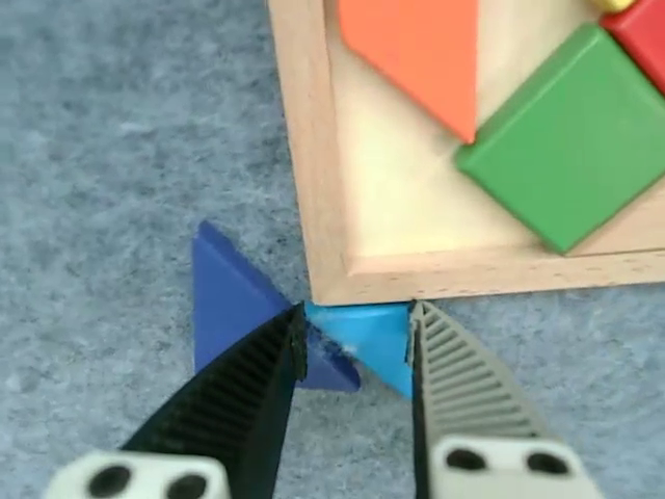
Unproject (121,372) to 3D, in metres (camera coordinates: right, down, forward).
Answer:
(-0.064, 0.037, 0.143)

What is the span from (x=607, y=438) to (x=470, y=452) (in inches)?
4.36

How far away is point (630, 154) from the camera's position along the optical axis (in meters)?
0.10

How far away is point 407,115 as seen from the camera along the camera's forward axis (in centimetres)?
10.1

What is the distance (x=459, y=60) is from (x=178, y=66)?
2.24 inches

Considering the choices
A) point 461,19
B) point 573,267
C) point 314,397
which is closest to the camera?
point 461,19

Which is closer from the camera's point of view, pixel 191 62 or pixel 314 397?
pixel 191 62

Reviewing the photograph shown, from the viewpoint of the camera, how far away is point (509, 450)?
0.246ft

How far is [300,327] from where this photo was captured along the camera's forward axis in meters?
0.12

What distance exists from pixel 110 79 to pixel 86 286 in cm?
5.6

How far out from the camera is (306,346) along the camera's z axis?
0.13 m

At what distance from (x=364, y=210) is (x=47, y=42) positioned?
7.5cm

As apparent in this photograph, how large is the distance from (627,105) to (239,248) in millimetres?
91

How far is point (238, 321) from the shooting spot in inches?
4.82

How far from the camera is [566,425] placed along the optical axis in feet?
0.50

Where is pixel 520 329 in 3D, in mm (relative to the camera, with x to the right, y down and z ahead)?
(53, 22, 133)

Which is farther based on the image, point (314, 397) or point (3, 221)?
point (314, 397)

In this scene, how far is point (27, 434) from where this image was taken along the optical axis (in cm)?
15.7

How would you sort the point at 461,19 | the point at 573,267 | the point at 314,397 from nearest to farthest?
the point at 461,19 → the point at 573,267 → the point at 314,397

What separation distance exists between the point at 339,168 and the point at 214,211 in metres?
0.03

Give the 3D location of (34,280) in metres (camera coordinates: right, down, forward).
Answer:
(-0.079, 0.008, 0.125)

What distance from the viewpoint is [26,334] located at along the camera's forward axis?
0.13 metres
